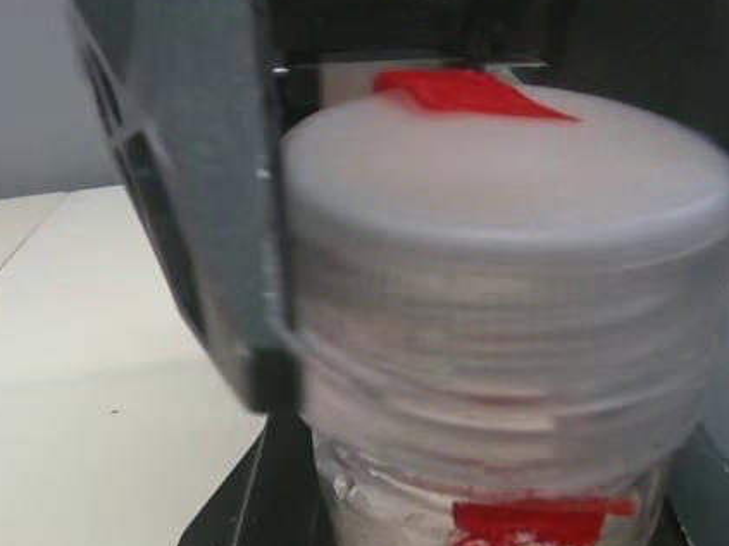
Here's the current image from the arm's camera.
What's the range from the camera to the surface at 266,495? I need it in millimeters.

63 millimeters

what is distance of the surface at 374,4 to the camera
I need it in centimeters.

9 centimeters

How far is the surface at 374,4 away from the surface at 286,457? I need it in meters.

0.06 meters

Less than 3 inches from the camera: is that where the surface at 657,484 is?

Yes

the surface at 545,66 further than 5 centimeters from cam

Yes

